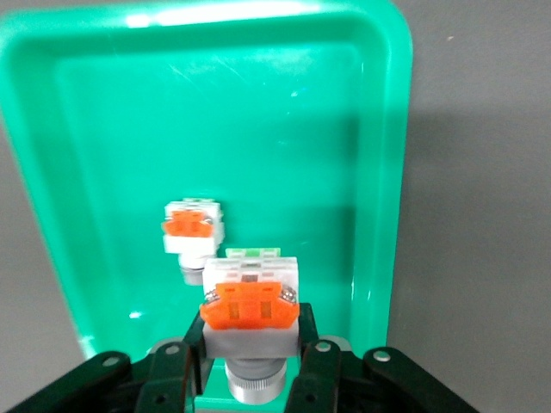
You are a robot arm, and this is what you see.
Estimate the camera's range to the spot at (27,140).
228mm

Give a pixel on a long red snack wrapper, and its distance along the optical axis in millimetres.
I can't spot any long red snack wrapper.

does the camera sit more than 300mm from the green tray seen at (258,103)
No

